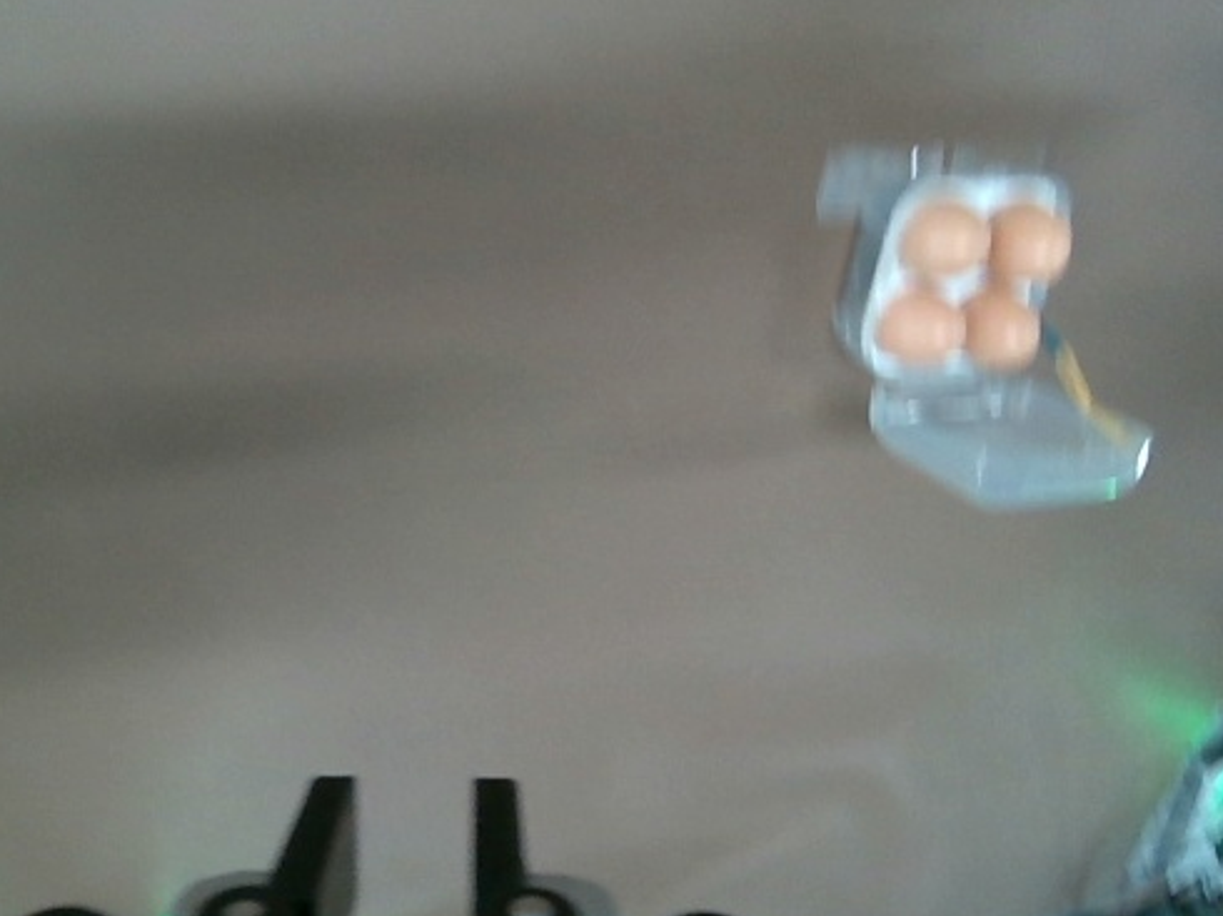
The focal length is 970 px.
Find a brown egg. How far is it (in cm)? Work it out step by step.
Location: (942, 240)
Opposite edges: (899, 238), (989, 238)
Size in pixels = 989 - 899 = 90 px
Actual size ≈ 4.4 cm
Distance = focal length · actual size / size in pixels = 970 · 4.4 / 90 = 47.4 cm
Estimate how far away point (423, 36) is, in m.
0.395
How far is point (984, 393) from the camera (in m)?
0.545
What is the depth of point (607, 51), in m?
0.418
